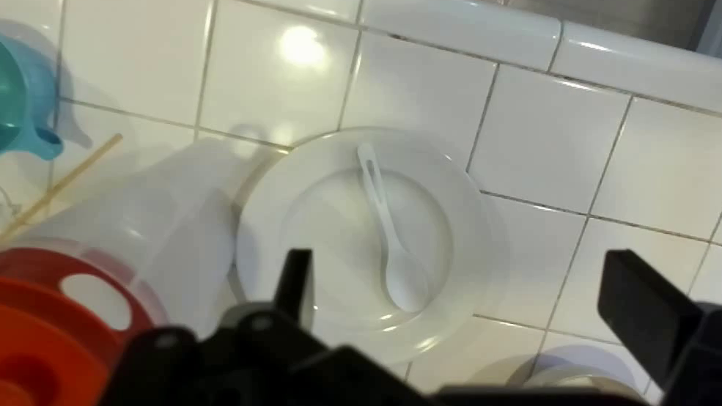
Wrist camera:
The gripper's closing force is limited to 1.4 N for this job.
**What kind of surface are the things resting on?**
A white tiled counter

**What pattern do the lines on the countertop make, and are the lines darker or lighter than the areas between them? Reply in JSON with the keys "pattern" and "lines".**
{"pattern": "grid", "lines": "darker"}

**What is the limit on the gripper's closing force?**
1.4 N

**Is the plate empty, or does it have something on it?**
It has a spoon on it

**Tell me if the spoon at (405, 279) is nearer to the camera than 700 millimeters.**
Yes.

